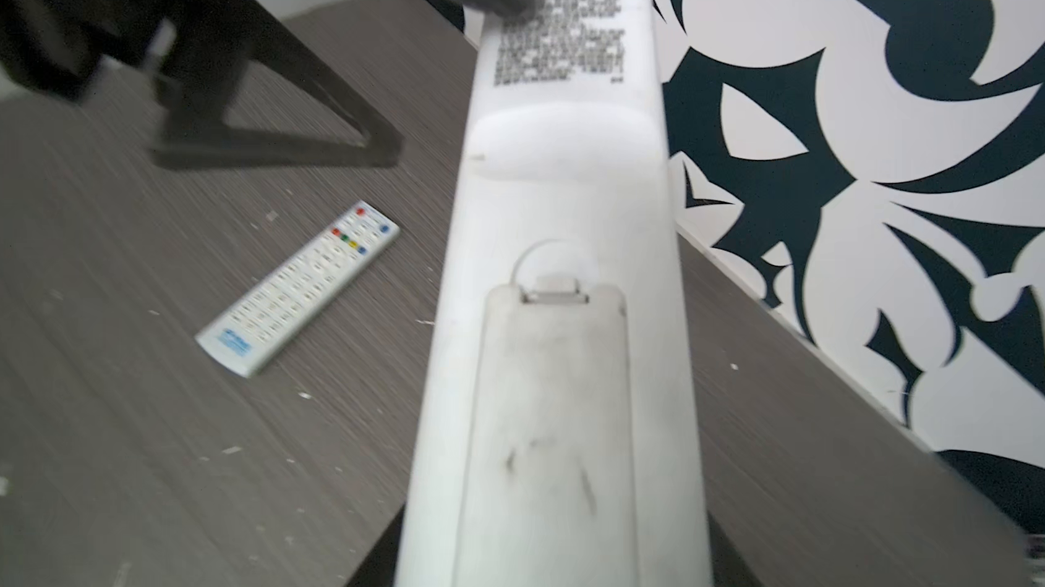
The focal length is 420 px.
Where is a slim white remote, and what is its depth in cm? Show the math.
Location: (282, 303)
Edges: (280, 265), (319, 309)
Size in the image = sqrt((319 - 280)^2 + (309 - 265)^2) = 59 px
True size: about 5.4 cm
Depth = focal length * true size / size in the image = 420 * 5.4 / 59 = 38.4 cm
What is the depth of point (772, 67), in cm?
44.8
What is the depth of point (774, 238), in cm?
54.4
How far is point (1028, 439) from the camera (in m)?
0.481
